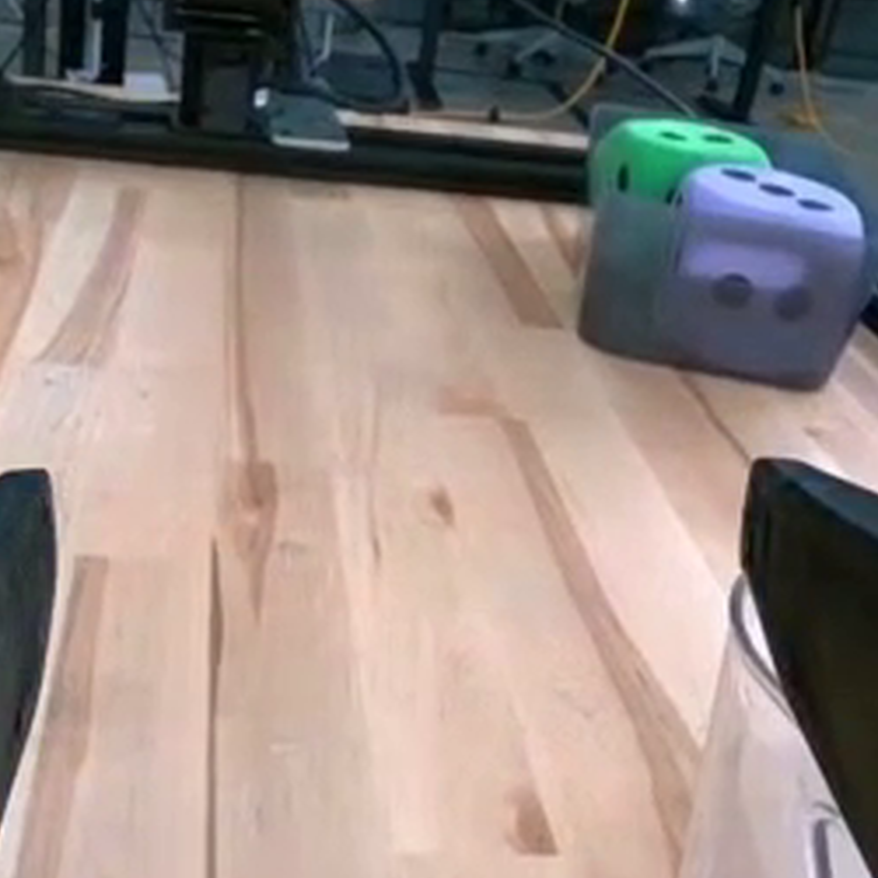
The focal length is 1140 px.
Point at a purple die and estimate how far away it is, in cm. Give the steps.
Pixel: (764, 292)
Edges: (743, 377), (788, 176)
Size in pixels = sqrt((788 - 743)^2 + (377 - 176)^2) = 206 px
Physical size ≈ 10.1 cm
Distance = focal length * physical size / size in pixels = 1140 * 10.1 / 206 = 55.9 cm
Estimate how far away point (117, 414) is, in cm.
45.3
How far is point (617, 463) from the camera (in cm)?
46.9
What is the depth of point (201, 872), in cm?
27.5
